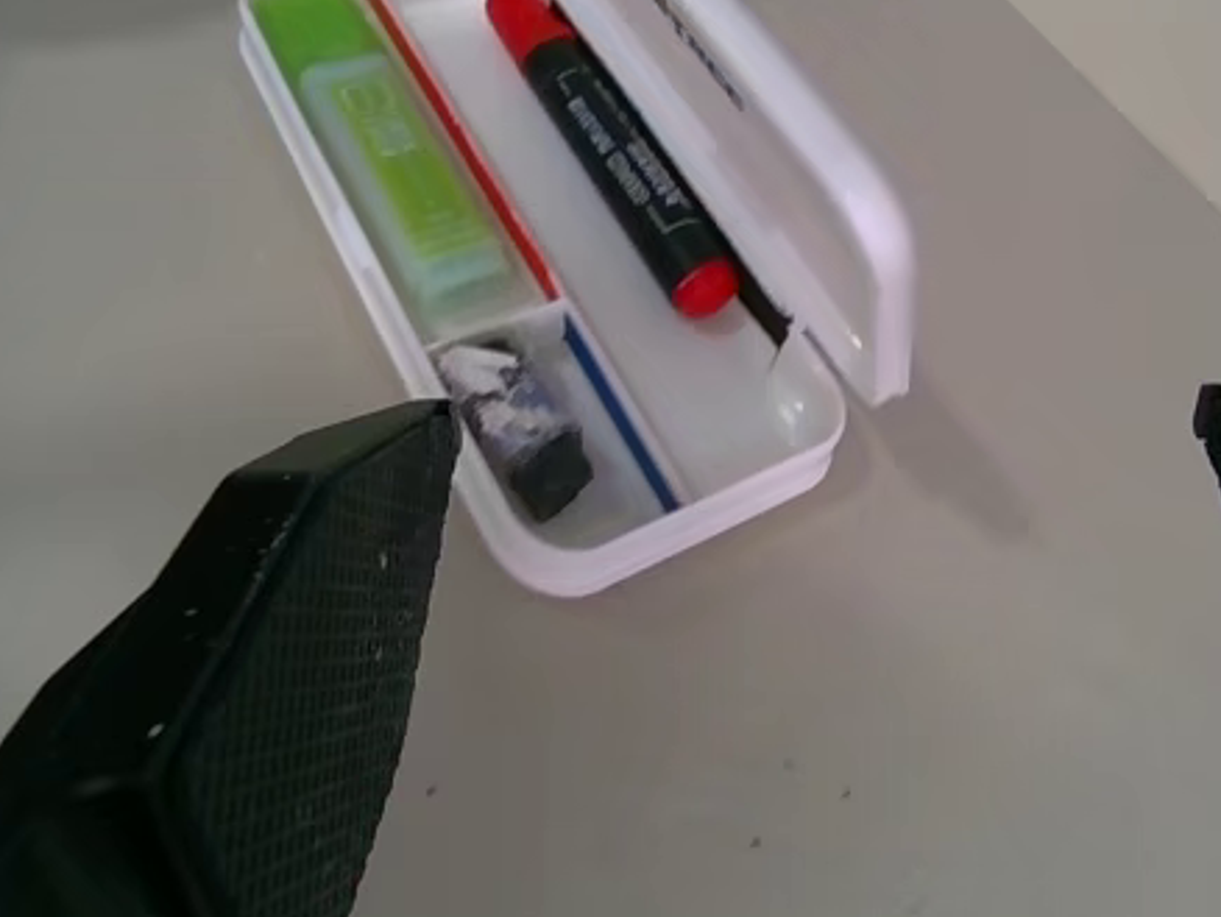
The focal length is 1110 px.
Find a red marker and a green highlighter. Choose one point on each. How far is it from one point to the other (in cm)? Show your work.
Red marker: pixel (678, 238), depth ≈ 25.6 cm
Green highlighter: pixel (436, 238), depth ≈ 24.7 cm
Gap in the image plane ≈ 5.4 cm
Depth gap = 25.6 - 24.7 = 0.9 cm
Distance = √(gap in the image plane² + depth gap²) = √(5.4² + 0.9²) = 5.5 cm
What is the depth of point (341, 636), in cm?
7.4
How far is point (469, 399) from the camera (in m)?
0.229
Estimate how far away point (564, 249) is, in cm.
26.9
